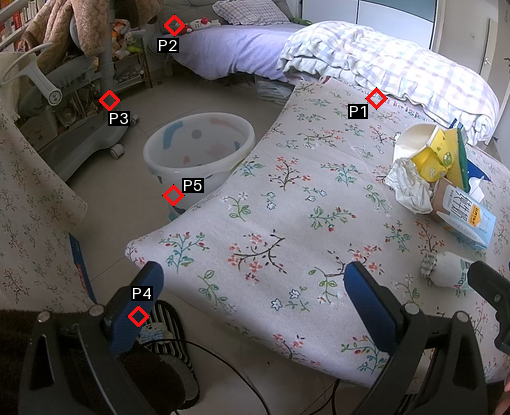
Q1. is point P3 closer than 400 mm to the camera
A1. no

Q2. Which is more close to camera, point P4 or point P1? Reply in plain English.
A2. Closer: point P4

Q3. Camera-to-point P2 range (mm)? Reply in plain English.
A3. Depth: 970 mm.

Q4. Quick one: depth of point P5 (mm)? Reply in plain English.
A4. Estimated at 326 mm.

